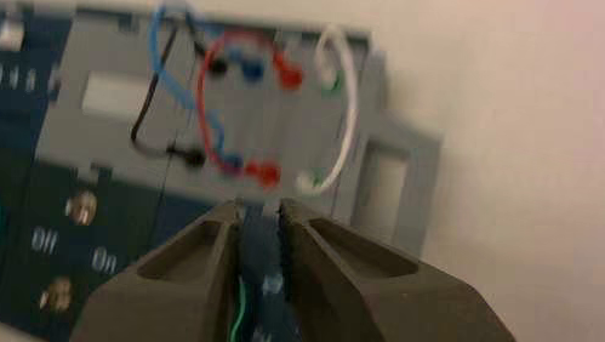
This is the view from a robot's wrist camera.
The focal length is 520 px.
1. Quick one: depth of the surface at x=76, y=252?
299 mm
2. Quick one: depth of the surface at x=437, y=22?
361 mm
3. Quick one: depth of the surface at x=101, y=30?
317 mm
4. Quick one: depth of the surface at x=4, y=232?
312 mm
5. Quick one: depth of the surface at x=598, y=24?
341 mm
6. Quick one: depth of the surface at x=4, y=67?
329 mm
